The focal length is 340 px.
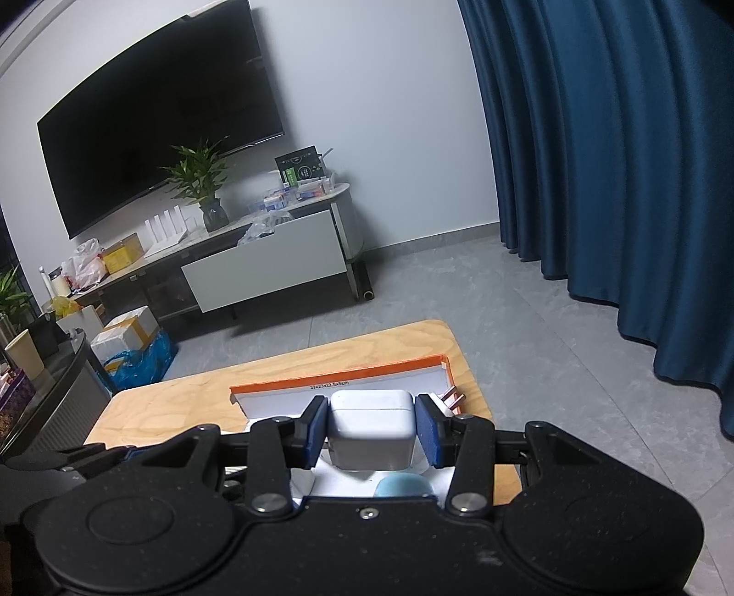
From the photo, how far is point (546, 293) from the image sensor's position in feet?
3.661

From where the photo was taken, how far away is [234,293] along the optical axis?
1202 millimetres

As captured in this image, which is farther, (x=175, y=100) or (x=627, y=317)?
(x=175, y=100)

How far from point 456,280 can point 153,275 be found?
1298 millimetres

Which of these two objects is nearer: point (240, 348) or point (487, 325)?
point (487, 325)

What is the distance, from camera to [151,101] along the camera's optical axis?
42.31 inches

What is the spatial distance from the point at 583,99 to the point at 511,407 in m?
0.879

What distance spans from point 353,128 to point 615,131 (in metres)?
1.099

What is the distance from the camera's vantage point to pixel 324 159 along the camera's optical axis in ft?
4.672

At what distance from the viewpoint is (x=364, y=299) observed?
1397 mm

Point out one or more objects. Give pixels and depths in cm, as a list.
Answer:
- white charger (372, 429): 11.8 cm

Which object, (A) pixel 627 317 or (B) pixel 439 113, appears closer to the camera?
(A) pixel 627 317

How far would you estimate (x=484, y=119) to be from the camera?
4.479 feet

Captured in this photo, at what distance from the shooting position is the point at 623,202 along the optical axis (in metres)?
0.698

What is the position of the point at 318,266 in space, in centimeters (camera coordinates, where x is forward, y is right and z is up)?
(118.8, -18.2, 20.0)

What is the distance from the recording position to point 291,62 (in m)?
1.164

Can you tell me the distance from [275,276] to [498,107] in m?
1.108

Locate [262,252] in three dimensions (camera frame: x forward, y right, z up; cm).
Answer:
(113.8, -37.8, 24.4)
